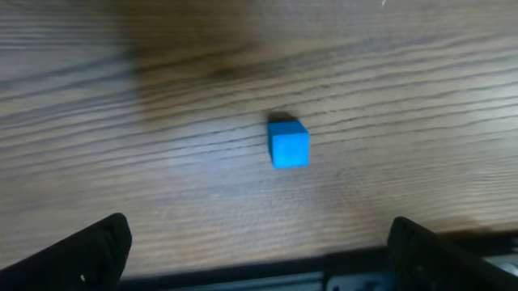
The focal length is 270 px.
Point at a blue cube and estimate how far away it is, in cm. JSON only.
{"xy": [288, 136], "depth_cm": 18.6}
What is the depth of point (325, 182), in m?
0.23
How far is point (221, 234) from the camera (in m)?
0.24
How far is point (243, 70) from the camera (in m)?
0.19
